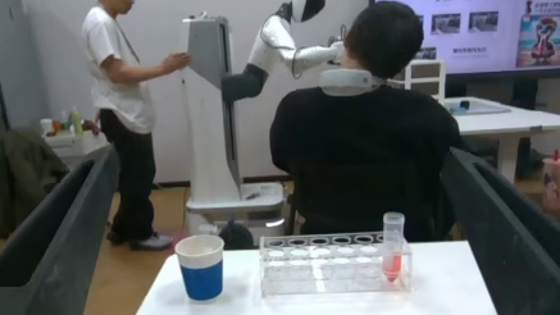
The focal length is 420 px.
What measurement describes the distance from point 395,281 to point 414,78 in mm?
1778

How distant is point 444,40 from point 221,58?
5.849ft

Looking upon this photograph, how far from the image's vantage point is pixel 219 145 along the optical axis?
2.275 m

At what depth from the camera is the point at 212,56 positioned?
2.158 meters

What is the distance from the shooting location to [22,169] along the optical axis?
2.293 m

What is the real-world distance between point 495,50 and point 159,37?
2.535 meters

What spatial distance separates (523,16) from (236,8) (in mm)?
2056

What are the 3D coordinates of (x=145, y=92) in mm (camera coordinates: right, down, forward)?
(-725, -348, 2192)

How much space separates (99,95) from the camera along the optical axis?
2.082m

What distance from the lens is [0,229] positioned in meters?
2.378

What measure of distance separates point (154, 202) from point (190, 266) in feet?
9.273

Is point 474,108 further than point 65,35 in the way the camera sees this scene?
No

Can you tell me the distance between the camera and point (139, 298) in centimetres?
191.3

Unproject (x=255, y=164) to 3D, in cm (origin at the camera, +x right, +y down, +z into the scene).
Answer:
(-22.4, 6.5, 371.1)

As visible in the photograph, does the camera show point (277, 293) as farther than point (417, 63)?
No

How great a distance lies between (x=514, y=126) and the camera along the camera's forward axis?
1884 mm

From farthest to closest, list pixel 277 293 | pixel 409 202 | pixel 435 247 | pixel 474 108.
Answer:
1. pixel 474 108
2. pixel 409 202
3. pixel 435 247
4. pixel 277 293

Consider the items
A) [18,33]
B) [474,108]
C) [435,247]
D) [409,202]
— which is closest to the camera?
[435,247]

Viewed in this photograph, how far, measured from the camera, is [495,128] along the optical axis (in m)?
1.854

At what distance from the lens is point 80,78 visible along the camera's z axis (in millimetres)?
3408

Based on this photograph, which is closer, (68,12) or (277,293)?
(277,293)

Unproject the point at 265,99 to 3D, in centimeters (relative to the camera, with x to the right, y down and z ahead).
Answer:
(-12.6, -49.2, 354.3)

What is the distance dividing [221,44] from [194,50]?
0.146 metres
